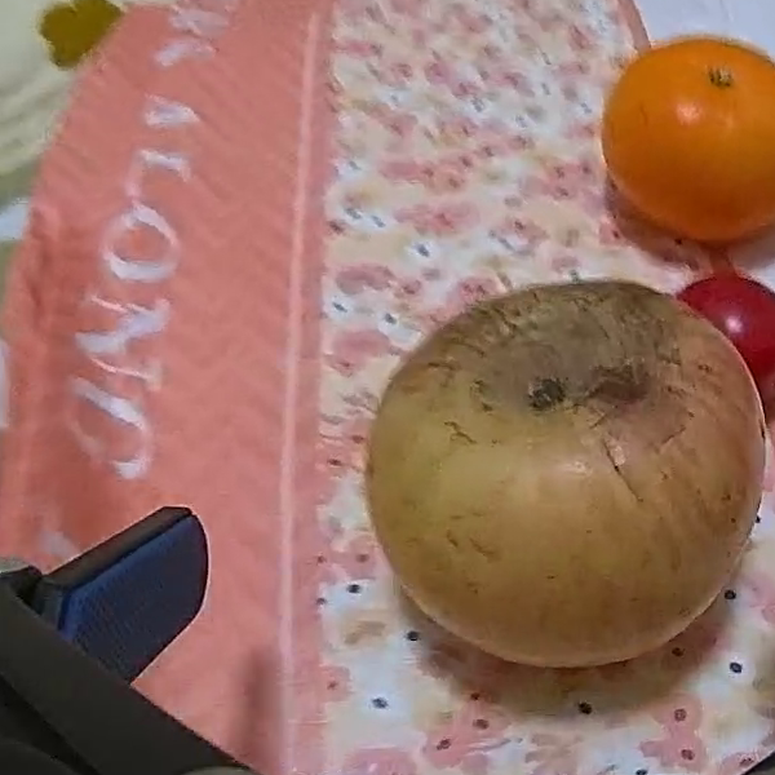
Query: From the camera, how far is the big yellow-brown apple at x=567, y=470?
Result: 14.7 centimetres
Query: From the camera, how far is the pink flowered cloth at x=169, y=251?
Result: 25.4 centimetres
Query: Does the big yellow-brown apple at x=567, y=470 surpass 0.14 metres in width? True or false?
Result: False
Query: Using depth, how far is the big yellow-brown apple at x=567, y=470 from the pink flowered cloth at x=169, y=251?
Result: 15.3 centimetres
